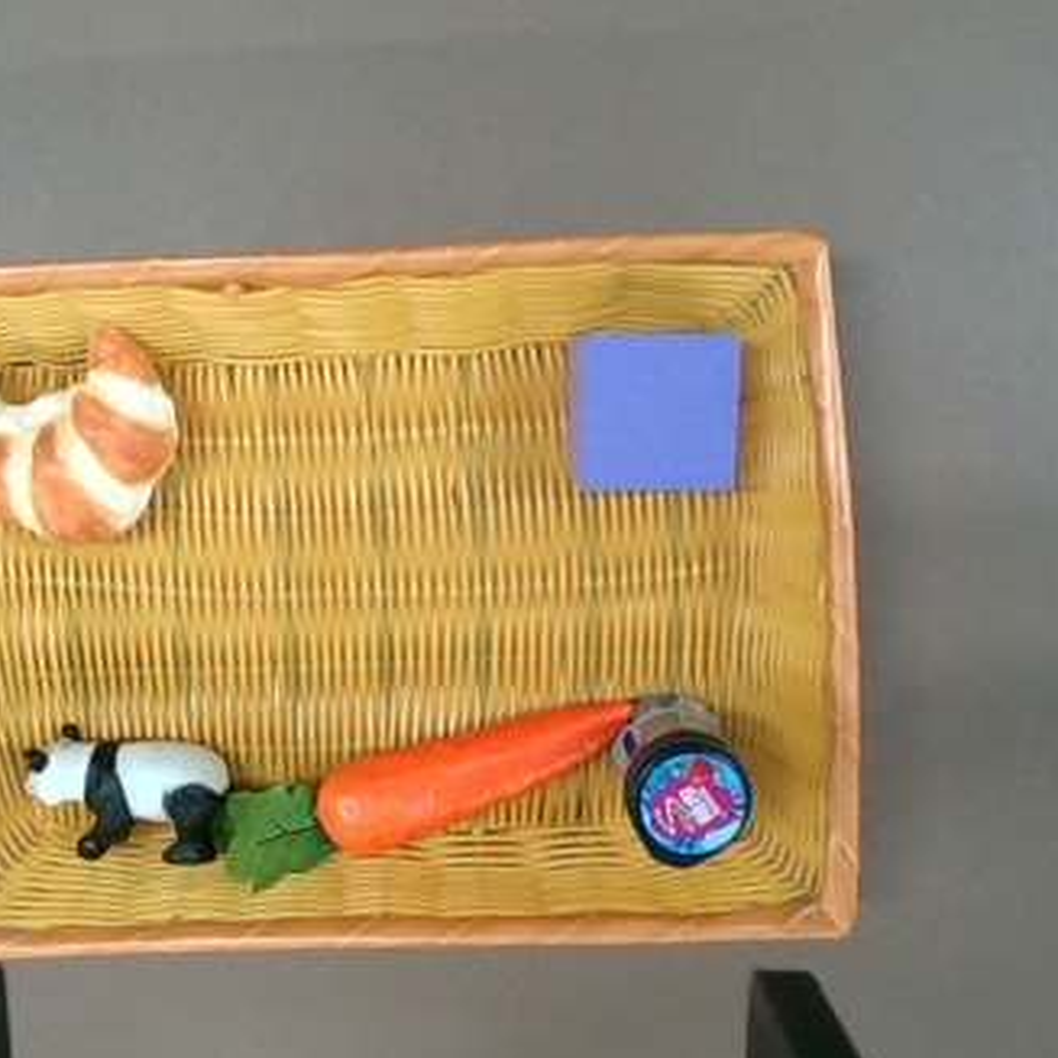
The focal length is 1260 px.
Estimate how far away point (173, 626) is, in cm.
56.6
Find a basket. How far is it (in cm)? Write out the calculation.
Pixel: (370, 564)
Opposite edges: (331, 254), (364, 943)
Size in pixels = sqrt((364 - 331)**2 + (943 - 254)**2) = 690 px
Physical size ~ 27.9 cm
Depth = focal length * physical size / size in pixels = 1260 * 27.9 / 690 = 50.9 cm
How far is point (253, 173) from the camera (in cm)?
54.5
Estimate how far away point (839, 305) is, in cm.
54.7
